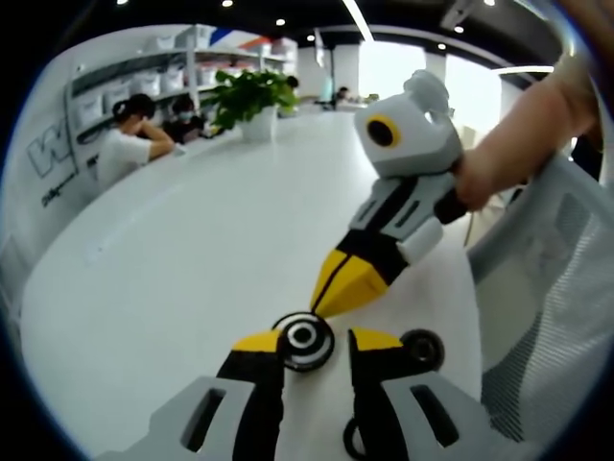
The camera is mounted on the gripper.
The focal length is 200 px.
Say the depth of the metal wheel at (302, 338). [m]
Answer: 0.130 m
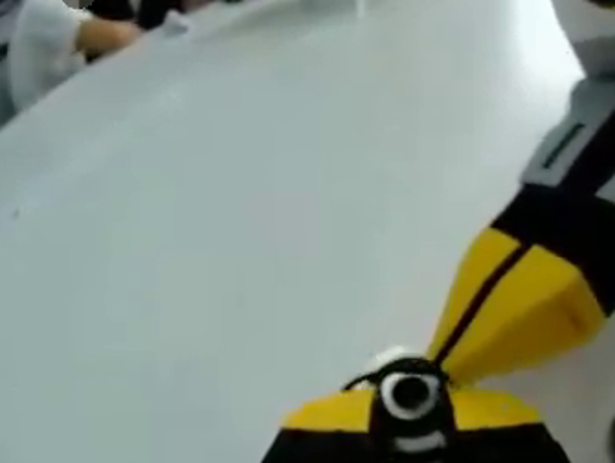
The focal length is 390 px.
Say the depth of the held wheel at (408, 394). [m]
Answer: 0.124 m
